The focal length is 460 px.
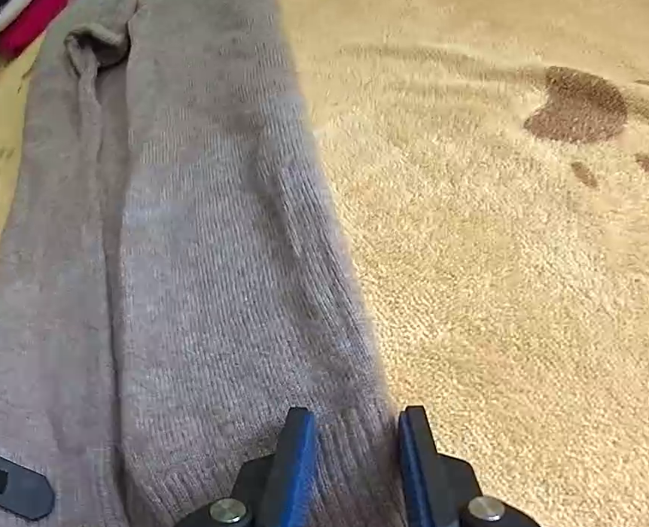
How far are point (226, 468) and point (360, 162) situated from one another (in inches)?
5.66

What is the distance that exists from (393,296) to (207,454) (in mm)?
90

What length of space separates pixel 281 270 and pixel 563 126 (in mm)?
143

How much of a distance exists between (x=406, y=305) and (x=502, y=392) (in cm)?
4.9

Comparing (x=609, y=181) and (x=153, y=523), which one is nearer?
(x=153, y=523)

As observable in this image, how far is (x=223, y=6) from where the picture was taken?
0.29 meters

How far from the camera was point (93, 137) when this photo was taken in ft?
0.90

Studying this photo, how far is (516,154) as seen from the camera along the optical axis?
0.619 ft

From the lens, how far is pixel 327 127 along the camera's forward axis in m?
0.23

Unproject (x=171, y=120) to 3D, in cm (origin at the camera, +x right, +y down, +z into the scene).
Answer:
(-8.9, -8.3, 25.0)

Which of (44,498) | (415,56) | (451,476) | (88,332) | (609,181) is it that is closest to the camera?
(451,476)

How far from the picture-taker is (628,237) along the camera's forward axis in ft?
0.51

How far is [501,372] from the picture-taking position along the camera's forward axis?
149 mm

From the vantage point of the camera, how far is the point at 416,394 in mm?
154

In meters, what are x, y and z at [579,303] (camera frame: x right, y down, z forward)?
(0.092, 0.013, 0.150)

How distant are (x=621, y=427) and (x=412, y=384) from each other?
0.08 meters

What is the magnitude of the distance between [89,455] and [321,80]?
22.5 centimetres

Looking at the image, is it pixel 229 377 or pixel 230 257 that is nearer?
pixel 229 377

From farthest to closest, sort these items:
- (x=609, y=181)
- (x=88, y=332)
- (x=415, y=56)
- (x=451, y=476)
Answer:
(x=415, y=56)
(x=88, y=332)
(x=609, y=181)
(x=451, y=476)

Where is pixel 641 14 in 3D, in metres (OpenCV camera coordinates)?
(0.186, -0.157, 0.202)

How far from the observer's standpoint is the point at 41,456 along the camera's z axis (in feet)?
0.52

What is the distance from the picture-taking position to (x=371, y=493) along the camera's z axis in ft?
0.42

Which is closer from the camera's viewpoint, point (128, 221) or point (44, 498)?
point (44, 498)
